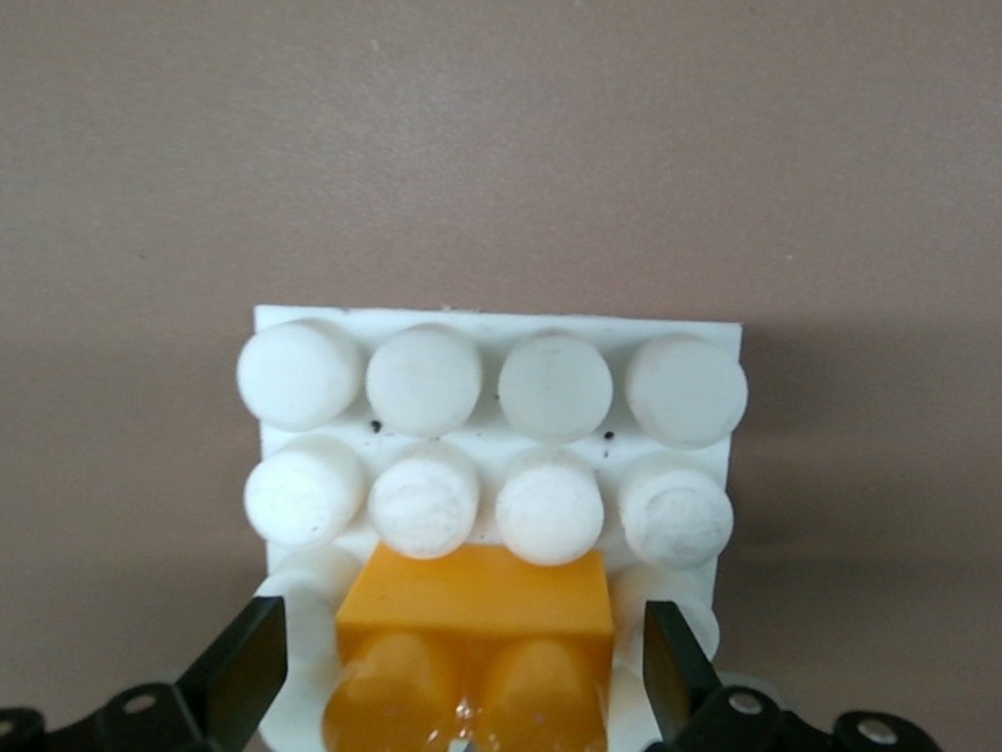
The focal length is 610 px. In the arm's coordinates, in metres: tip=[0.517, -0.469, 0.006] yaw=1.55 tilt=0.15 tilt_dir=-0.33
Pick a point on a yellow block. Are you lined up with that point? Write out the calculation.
Yellow block: at (473, 619)
Spot straight below the gripper: (467, 612)
Error right in the image ≈ 0.005 m
Error up in the image ≈ 0.014 m
Image right, in the arm's axes = (cos(yaw), sin(yaw)) = (cos(1.55), sin(1.55)) = (0.021, 1.000)
Image up, in the arm's axes = (-sin(yaw), cos(yaw)) = (-1.000, 0.021)
Move = error right × image right + error up × image up = 0.005 × (0.021, 1.000) + 0.014 × (-1.000, 0.021) = (-0.014, 0.005) m
Goal = tip + move = (0.517, -0.469) + (-0.014, 0.005) = (0.503, -0.464) m
Length of the move = √((-0.014)² + 0.005²) = 0.015 m
Lined up (within 0.02 m)? 0.015 < 0.02, so yes
